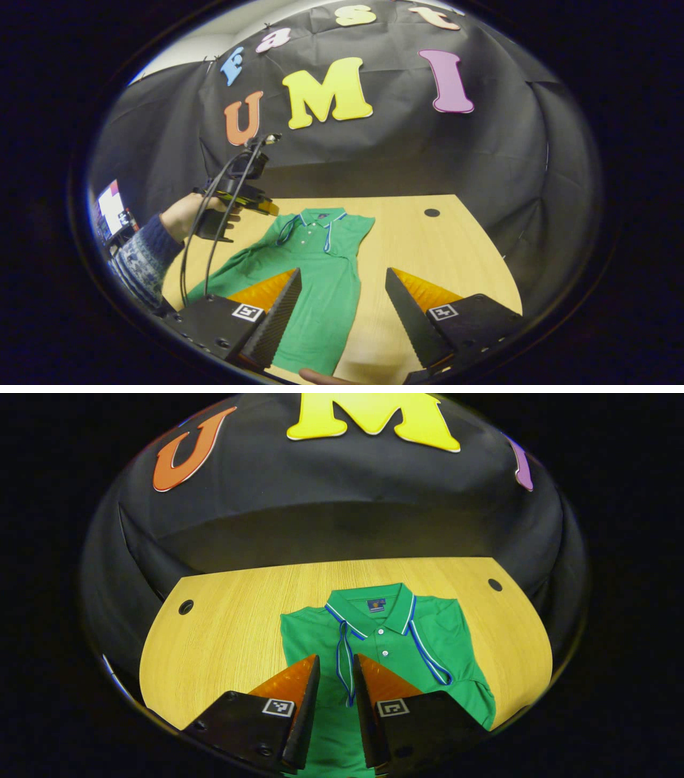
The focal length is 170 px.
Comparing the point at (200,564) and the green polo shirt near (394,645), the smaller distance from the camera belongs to the green polo shirt near (394,645).
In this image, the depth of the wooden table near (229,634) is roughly 26.2 cm.
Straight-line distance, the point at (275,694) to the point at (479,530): 54.3 cm.
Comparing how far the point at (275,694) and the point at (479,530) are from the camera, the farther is the point at (479,530).
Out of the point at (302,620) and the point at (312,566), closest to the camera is the point at (302,620).
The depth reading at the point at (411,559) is 40.4 cm.
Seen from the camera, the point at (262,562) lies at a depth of 39.8 cm.
